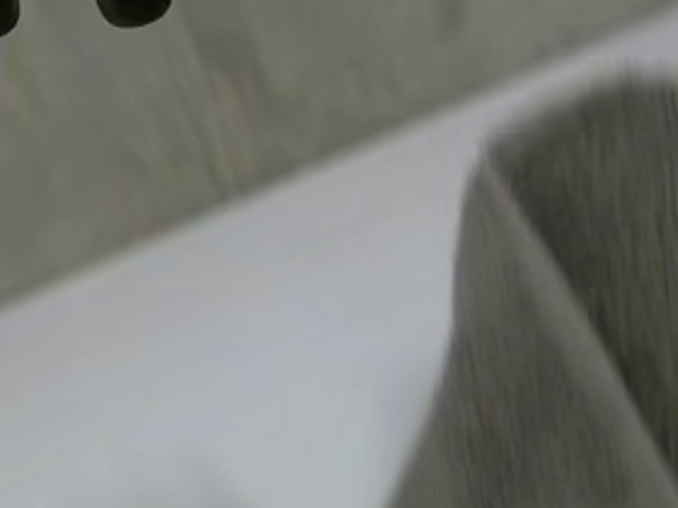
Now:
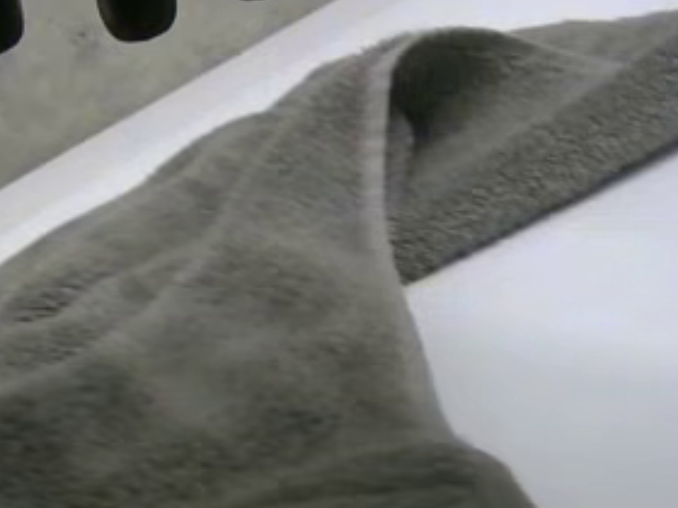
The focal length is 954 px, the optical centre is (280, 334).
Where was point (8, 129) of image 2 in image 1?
[360, 89]
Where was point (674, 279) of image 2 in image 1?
out of view
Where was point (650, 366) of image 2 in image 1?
out of view
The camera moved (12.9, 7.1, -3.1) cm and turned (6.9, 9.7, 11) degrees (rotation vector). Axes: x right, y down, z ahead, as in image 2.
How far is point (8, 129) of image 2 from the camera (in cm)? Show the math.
Same point in image 1: (360, 89)
Lens distortion: small
Corrected for the turn = (360, 89) rotated by (-6.9, -9.7, -11) degrees = (162, 212)
Disparity in x = 162 − 8 = 154 px
Pixels from centre = 162 − 280 = -118 px
Depth = (focal length × move right − pixels from centre × move ahead) / disparity = (954 × 12.9 − (-118) × (-3.1)) / 154 = (12306.6 − 365.8) / 154 = 11940.8 / 154 = 77.5 cm
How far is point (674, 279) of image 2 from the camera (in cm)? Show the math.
Same point in image 1: out of view, so can't triangulate
Estimated depth ≈ 24.4 cm
